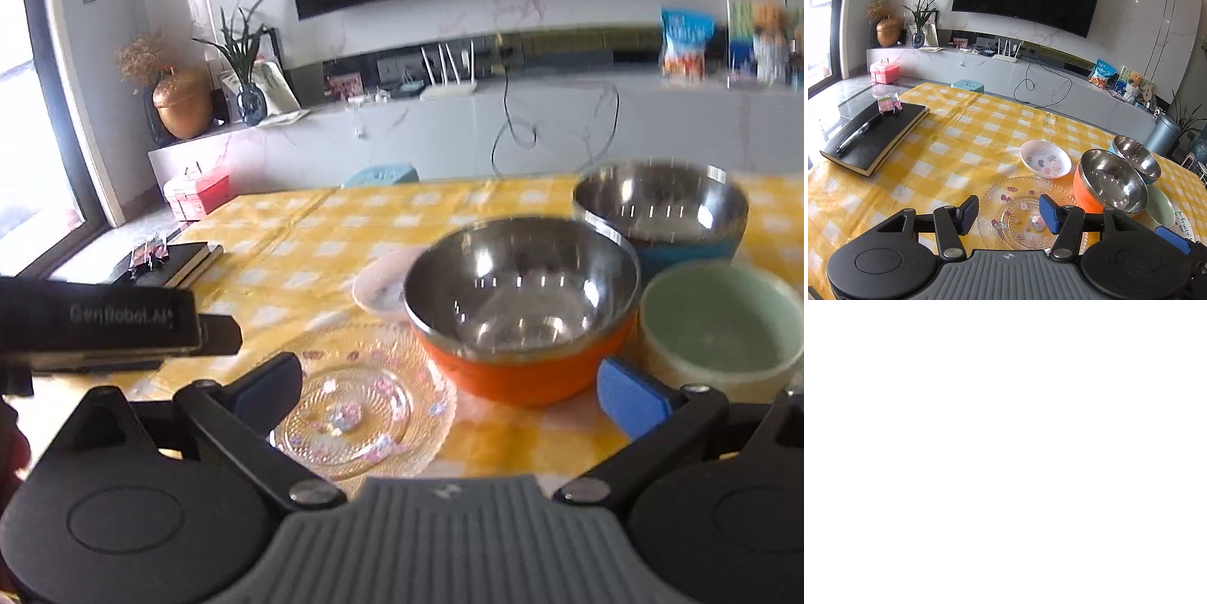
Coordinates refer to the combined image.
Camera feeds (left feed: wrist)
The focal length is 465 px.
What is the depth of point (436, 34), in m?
1.647
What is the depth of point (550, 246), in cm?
28.2
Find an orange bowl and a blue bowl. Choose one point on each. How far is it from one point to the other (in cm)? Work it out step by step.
Orange bowl: at (520, 313), depth ≈ 26.8 cm
Blue bowl: at (663, 208), depth ≈ 32.5 cm
Offset across the image ≈ 13.8 cm
Depth offset = 32.5 - 26.8 = 5.7 cm
Distance = sqrt(offset across the image^2 + depth offset^2) = sqrt(13.8^2 + 5.7^2) = 14.9 cm
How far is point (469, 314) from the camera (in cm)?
27.0
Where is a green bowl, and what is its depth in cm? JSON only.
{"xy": [722, 326], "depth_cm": 24.1}
